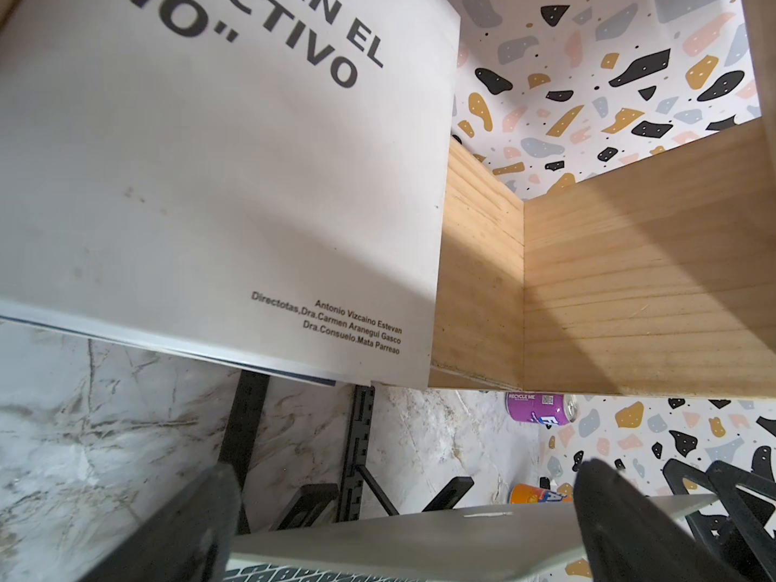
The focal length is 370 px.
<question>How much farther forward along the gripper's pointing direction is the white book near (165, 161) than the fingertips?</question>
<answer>roughly 4.6 cm</answer>
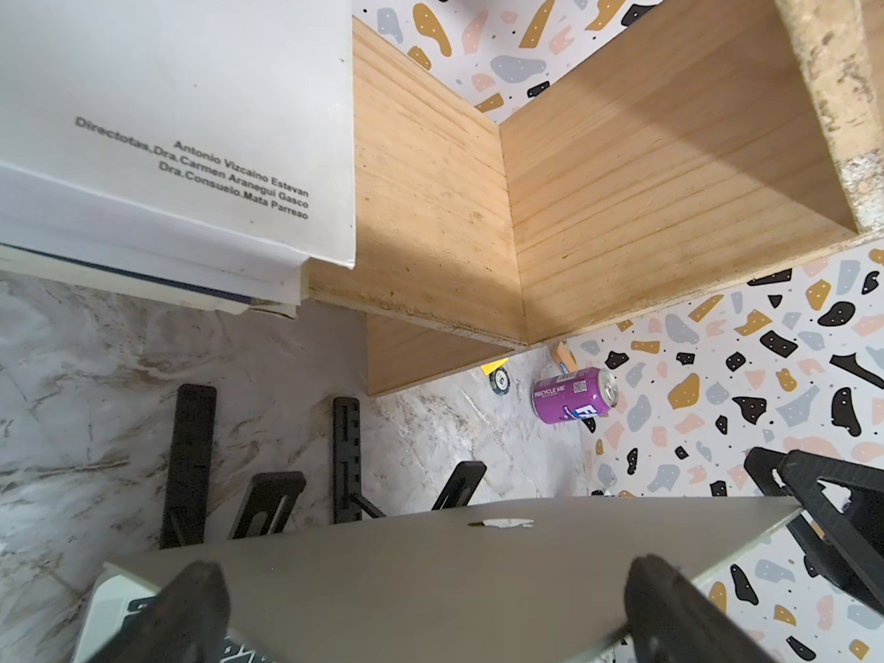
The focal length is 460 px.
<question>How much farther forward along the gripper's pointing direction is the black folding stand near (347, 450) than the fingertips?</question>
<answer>roughly 29.4 cm</answer>
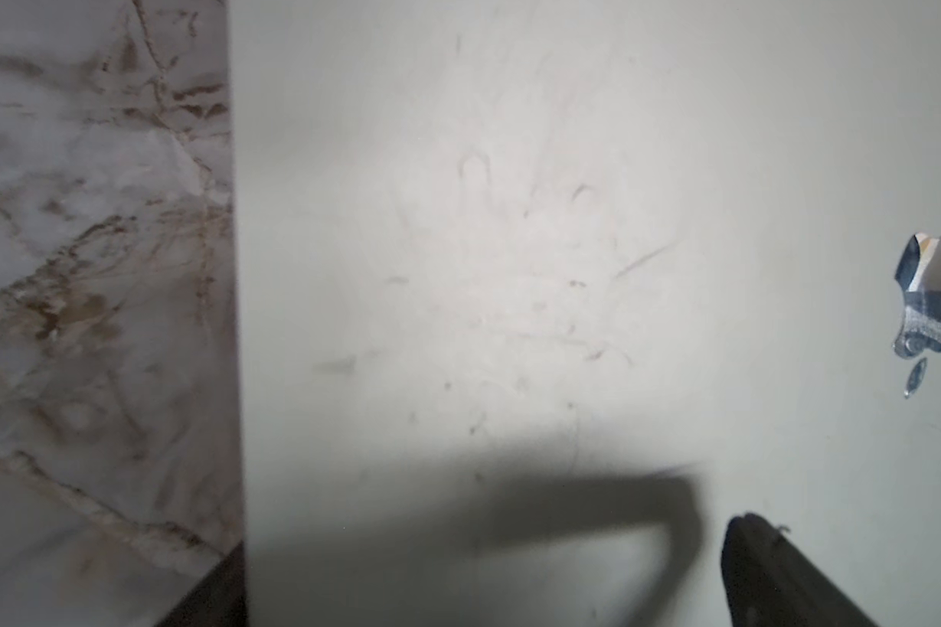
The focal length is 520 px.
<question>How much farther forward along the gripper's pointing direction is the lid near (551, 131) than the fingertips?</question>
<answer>roughly 1.7 cm</answer>
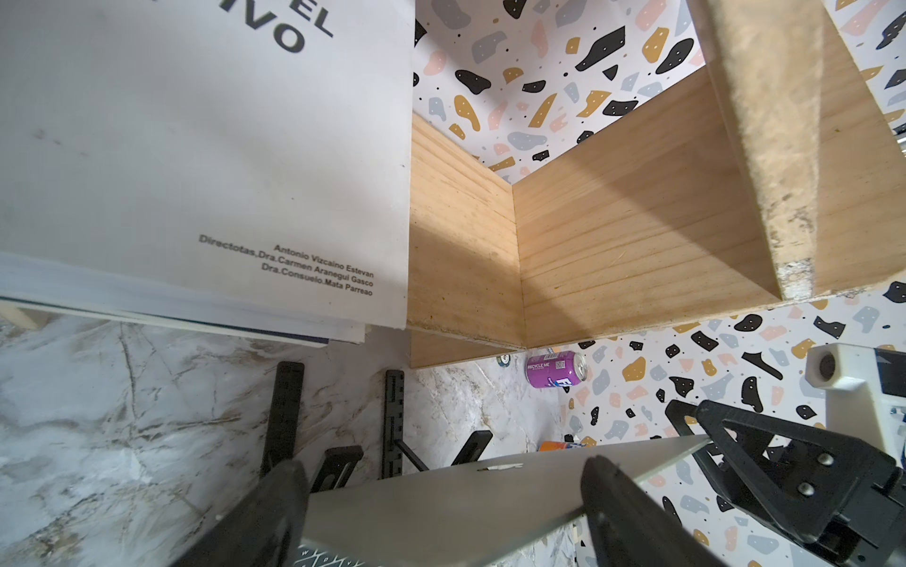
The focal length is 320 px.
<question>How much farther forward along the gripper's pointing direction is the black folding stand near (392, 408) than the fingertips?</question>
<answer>roughly 26.9 cm</answer>
